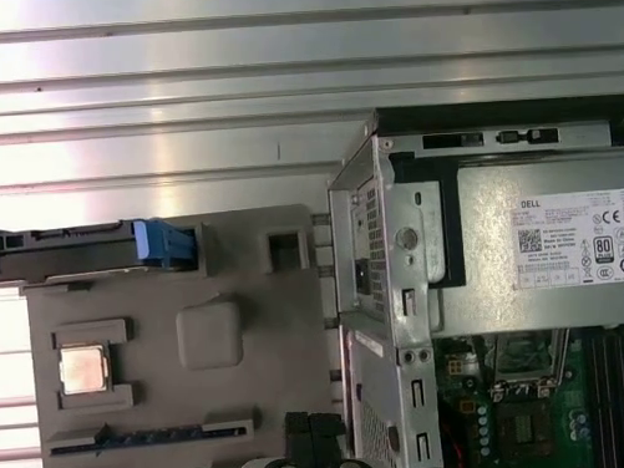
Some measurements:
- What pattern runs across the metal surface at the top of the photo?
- Parallel straight grooves
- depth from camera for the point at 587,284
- In camera coordinates, the point at 587,284 has a depth of 9.1 inches.
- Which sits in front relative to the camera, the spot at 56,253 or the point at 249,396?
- For the spot at 56,253 versus the point at 249,396, closer to the camera is the spot at 56,253.
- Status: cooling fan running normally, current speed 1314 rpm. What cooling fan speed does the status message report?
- 1314 rpm
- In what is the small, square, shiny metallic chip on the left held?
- In a grey tray
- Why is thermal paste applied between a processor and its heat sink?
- It fills tiny air gaps so that heat passes more efficiently from the processor to the heat sink.
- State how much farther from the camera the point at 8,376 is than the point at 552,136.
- The distance from the camera to the point at 8,376 exceeds that to the point at 552,136 by 5.1 inches.
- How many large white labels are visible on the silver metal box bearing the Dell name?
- One
